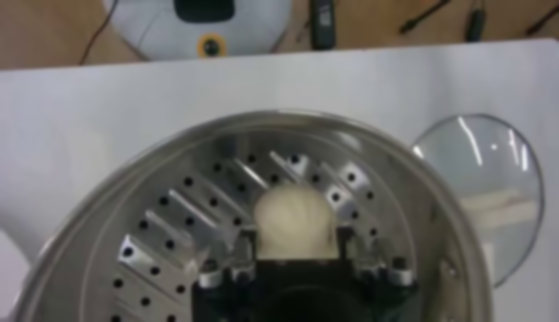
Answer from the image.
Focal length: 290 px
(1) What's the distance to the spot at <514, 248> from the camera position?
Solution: Roughly 48.9 cm.
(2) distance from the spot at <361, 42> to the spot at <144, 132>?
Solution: approx 106.4 cm
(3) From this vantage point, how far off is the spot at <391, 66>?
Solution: Roughly 42.0 cm.
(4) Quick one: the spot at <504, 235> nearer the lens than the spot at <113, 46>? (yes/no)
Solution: yes
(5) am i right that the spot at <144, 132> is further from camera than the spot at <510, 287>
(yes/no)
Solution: no
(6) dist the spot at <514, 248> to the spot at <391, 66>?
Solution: roughly 38.0 cm
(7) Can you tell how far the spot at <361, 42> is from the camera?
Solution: Around 116.8 cm.
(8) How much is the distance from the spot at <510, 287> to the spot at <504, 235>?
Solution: Roughly 9.5 cm in a straight line.
